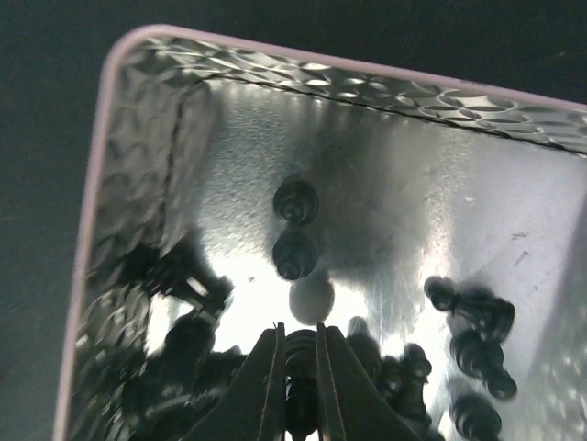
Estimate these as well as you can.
From the camera, how far is the pink tray near x=91, y=231, in meters?
Answer: Depth: 0.086 m.
distance from camera to the spot at x=374, y=173, in meters?
Answer: The camera is 0.122 m from the spot at x=374, y=173.
Find the real distance, not the image one, between the pink tray near x=91, y=231 and the spot at x=16, y=20. (Unit: meters)
Answer: 0.099 m or so.
